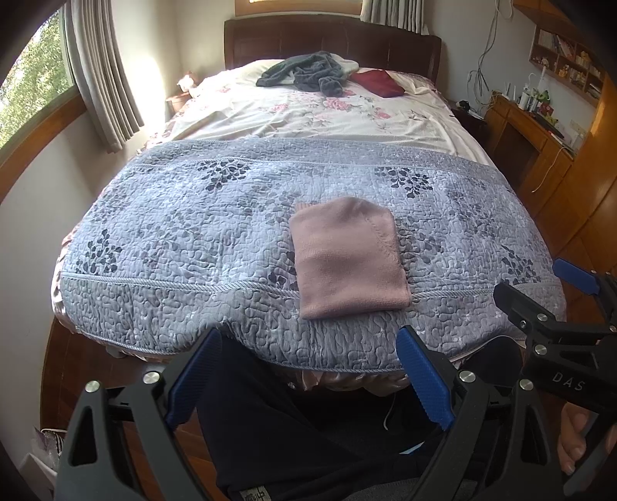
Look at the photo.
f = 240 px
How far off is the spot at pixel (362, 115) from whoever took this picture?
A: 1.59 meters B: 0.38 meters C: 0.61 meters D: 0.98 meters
D
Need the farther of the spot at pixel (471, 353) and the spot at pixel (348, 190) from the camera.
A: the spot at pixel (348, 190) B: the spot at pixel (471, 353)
A
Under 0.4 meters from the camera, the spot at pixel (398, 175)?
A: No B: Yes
A
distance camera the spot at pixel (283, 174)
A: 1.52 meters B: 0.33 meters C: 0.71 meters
C
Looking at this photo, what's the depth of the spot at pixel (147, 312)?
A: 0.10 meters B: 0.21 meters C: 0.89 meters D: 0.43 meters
D
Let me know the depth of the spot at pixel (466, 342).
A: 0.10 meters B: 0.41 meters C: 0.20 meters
B
